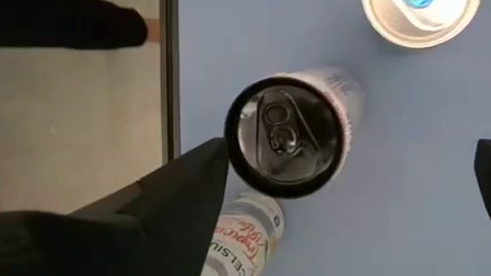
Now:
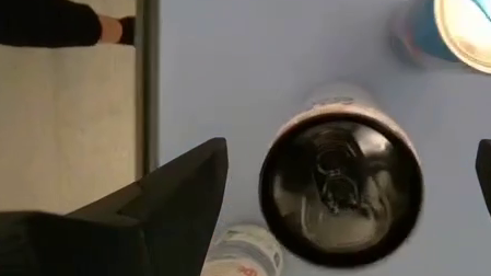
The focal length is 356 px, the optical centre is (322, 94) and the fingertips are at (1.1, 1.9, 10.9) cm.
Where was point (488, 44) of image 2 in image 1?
[409, 22]
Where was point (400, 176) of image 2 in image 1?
[329, 123]
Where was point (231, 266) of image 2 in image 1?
[233, 220]
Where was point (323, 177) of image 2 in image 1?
[270, 127]
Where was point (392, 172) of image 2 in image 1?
[323, 120]
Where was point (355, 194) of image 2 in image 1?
[294, 139]
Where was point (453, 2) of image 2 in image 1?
out of view
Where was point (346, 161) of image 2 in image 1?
[286, 115]
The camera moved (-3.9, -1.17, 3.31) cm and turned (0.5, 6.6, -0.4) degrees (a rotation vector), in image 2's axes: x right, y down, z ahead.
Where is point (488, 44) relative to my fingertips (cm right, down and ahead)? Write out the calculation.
Match in image 1: (409, 22)
Lens distortion: small
Without the rotation = (409, 22) rotated by (-0.5, -6.6, 0.4) degrees = (367, 27)
Disparity in x = 367 - 488 = -121 px
Pixels from centre = 367 - 322 = 45 px
Depth = (focal length * move right - pixels from centre * move ahead) / disparity = (356 * (-3.9) - 45 * 3.31) / (-121) = (-1388.4 - 148.95) / (-121) = -1537.35 / (-121) = 12.7 cm
Right of the camera = (x - centre x) * depth / focal length = (488 - 322) * 12.7 / 356 = 5.9 cm
Down from the camera = (y - centre y) * depth / focal length = (44 - 94) * 12.7 / 356 = -1.8 cm
Offset = (right, down, depth) - fingertips = (5.9, -1.8, 12.7) - (1.1, 1.9, 10.9) = (4.8, -3.7, 1.8) cm
Between the fingers? no
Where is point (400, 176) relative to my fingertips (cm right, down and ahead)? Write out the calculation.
Match in image 1: (329, 123)
Lens distortion: small
Without the rotation = (329, 123) rotated by (-0.5, -6.6, 0.4) degrees = (288, 126)
Disparity in x = 288 - 400 = -112 px
Pixels from centre = 288 - 322 = -34 px
Depth = (focal length * move right - pixels from centre * move ahead) / disparity = (356 * (-3.9) - (-34) * 3.31) / (-112) = (-1388.4 - (-112.54)) / (-112) = -1275.86 / (-112) = 11.4 cm
Right of the camera = (x - centre x) * depth / focal length = (400 - 322) * 11.4 / 356 = 2.5 cm
Down from the camera = (y - centre y) * depth / focal length = (176 - 94) * 11.4 / 356 = 2.6 cm
Offset = (right, down, depth) - fingertips = (2.5, 2.6, 11.4) - (1.1, 1.9, 10.9) = (1.4, 0.7, 0.5) cm
Between the fingers? yes
